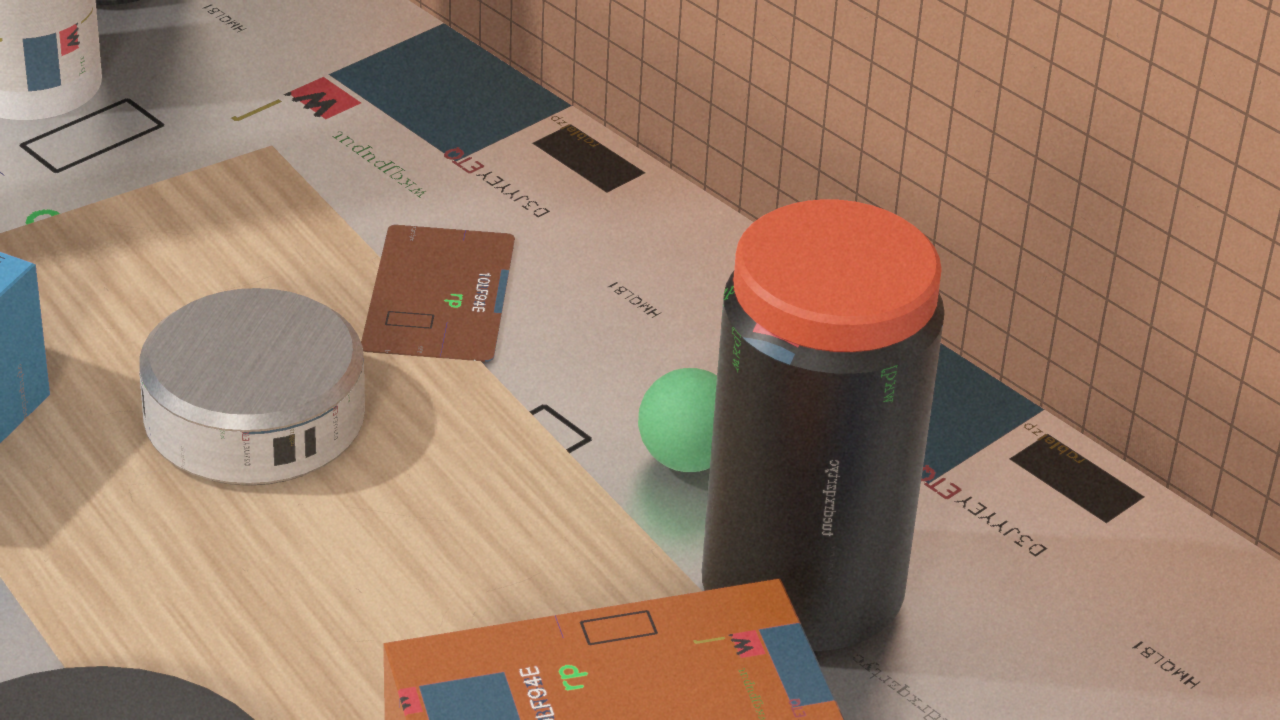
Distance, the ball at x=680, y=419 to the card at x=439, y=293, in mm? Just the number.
150
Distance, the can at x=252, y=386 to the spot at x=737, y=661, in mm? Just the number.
248
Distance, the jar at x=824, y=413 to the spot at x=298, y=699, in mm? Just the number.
212
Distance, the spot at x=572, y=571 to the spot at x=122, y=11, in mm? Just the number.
431
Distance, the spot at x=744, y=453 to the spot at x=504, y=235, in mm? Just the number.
266
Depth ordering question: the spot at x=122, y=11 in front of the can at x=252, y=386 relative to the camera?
No
